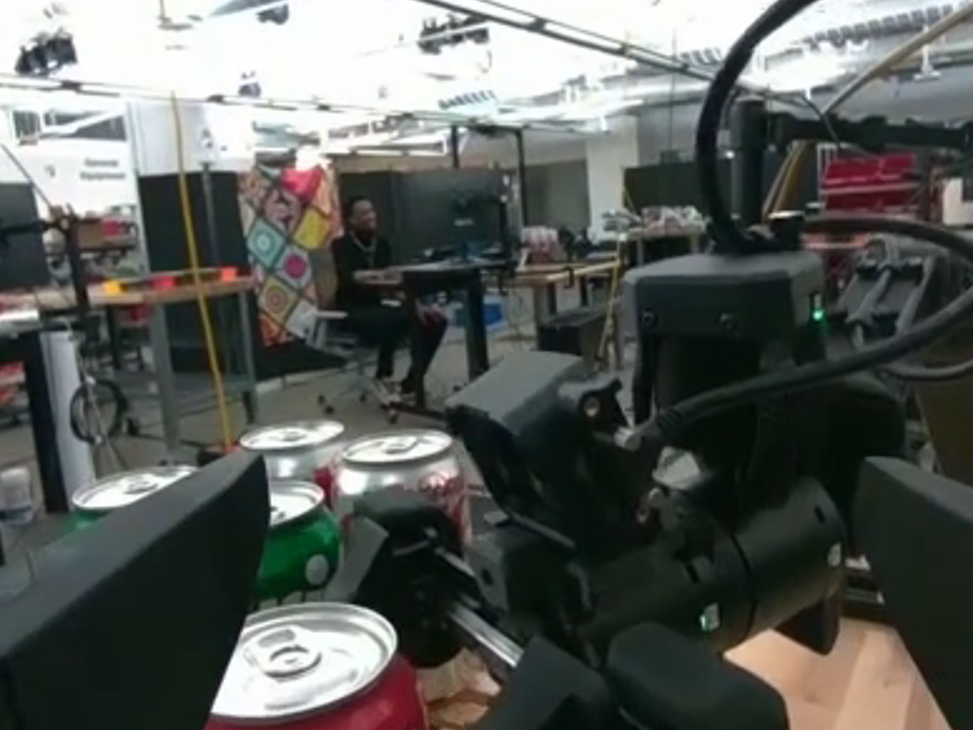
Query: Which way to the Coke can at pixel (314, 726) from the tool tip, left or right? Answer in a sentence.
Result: Compared with the jaws, the Coke can at pixel (314, 726) is off to the left.
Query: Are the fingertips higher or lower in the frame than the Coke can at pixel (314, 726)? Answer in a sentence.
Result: The fingertips are higher in the frame.
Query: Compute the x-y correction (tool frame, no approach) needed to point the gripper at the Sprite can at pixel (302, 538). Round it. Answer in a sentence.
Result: The in-plane displacement between the gripper axis and the Sprite can at pixel (302, 538) amounts to 8 cm left and 11 cm down.
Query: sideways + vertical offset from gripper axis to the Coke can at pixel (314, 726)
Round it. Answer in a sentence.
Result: To line the gripper up with the Coke can at pixel (314, 726) in its own frame, it should move 5 cm left and 9 cm down.
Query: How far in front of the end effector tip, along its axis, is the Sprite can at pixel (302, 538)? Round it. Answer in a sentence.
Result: The approach-axis offset between the TCP and the Sprite can at pixel (302, 538) is 16 cm.
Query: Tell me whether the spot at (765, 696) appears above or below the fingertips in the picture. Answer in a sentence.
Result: The spot at (765, 696) appears below the fingertips in the picture.
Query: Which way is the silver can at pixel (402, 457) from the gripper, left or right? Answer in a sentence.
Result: Compared with the jaws, the silver can at pixel (402, 457) is off to the left.
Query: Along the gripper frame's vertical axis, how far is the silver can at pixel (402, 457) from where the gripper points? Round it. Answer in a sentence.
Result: The TCP, moving up or down in the gripper's own frame to center on the silver can at pixel (402, 457), needs to go 12 cm down.
